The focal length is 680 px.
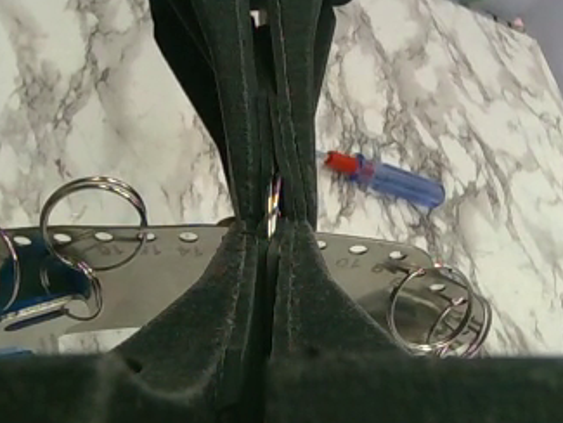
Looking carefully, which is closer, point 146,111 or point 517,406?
point 517,406

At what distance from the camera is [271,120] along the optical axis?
146mm

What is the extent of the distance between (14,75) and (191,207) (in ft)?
0.47

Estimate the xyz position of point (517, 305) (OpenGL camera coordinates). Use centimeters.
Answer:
(20.4, -8.1, -59.0)

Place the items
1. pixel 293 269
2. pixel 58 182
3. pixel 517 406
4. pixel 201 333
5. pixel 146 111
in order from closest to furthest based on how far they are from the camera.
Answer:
pixel 517 406
pixel 201 333
pixel 293 269
pixel 58 182
pixel 146 111

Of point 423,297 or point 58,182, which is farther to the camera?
point 58,182

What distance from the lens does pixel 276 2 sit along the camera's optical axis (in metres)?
0.14

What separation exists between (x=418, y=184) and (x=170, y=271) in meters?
0.44

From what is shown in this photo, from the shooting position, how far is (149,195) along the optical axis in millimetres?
448

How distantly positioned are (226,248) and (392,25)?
650mm

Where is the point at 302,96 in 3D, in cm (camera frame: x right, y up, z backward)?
(0.5, 2.5, -14.6)

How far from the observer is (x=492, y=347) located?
1.793 feet

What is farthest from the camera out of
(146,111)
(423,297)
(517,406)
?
(146,111)

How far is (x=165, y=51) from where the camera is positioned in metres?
0.19

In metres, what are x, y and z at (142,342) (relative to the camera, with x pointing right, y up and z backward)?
(-0.017, -0.016, -0.084)

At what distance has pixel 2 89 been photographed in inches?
16.87

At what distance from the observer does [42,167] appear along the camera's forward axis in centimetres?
41.6

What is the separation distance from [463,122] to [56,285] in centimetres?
60.0

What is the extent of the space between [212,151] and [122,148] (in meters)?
0.07

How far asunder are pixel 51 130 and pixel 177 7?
294mm

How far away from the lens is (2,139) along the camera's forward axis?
1.349ft

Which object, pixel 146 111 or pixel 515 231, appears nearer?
pixel 146 111

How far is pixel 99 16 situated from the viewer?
504mm
